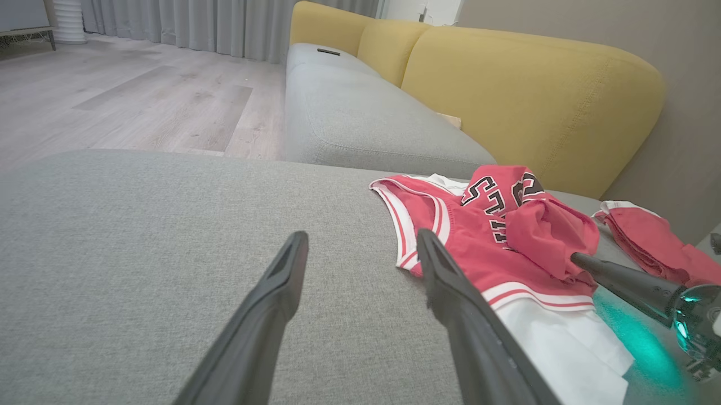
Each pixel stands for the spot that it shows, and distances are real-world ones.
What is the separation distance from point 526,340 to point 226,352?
0.23m

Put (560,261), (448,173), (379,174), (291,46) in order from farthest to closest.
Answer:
(291,46)
(448,173)
(379,174)
(560,261)

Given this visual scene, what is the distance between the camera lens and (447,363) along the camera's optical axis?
0.19 meters

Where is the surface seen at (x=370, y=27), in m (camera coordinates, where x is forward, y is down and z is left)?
(2.222, -1.540, -0.085)

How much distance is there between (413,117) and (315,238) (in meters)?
0.68

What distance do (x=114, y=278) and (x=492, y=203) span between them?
373 millimetres

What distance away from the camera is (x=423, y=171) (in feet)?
2.27

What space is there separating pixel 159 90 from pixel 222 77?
0.68 m

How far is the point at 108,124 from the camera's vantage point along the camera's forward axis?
1.15m

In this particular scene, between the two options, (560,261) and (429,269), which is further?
(560,261)

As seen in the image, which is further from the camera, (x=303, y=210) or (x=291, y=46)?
(x=291, y=46)

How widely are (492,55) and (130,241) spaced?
1.10 metres

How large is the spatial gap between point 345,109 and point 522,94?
0.51 metres

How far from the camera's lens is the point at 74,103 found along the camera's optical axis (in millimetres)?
1247

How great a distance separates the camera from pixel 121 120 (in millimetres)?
1203

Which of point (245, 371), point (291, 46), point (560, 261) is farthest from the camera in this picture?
point (291, 46)

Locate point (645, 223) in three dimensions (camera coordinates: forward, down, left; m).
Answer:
(0.384, 0.012, -0.417)

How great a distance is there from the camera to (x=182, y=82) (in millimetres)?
1874

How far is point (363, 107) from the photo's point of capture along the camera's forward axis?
2.636 feet

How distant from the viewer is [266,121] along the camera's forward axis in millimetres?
1578

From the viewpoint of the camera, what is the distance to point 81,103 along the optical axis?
1.26m

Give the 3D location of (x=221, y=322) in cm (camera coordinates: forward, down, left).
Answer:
(18.0, 7.1, 9.2)

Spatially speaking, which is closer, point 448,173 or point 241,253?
point 241,253
